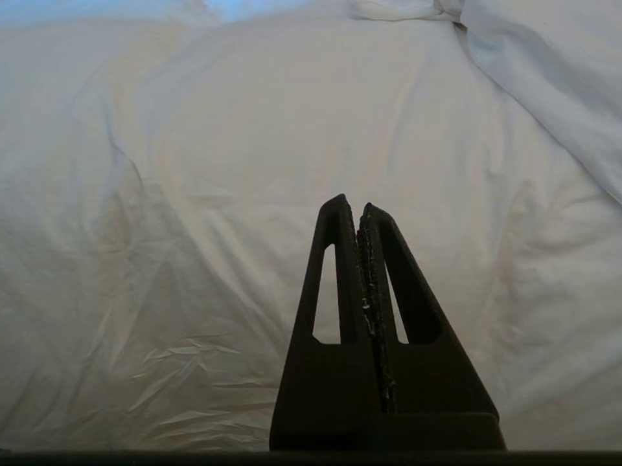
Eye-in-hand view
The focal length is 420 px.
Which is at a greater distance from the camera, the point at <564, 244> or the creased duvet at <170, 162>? The creased duvet at <170, 162>.
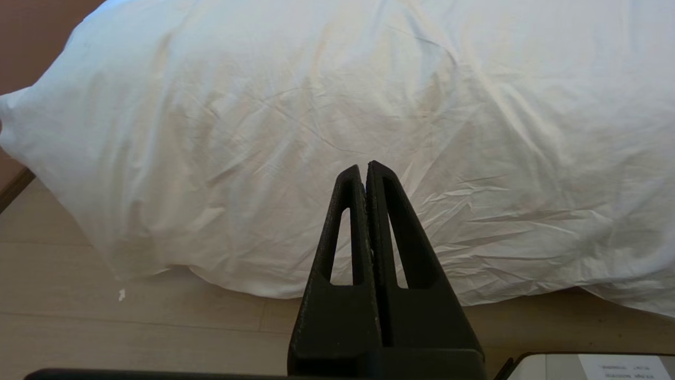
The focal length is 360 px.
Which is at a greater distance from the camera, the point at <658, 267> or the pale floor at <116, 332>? The pale floor at <116, 332>.
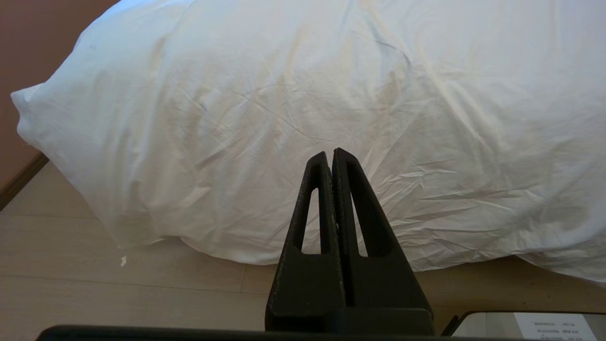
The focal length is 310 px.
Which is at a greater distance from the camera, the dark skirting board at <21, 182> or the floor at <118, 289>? The dark skirting board.
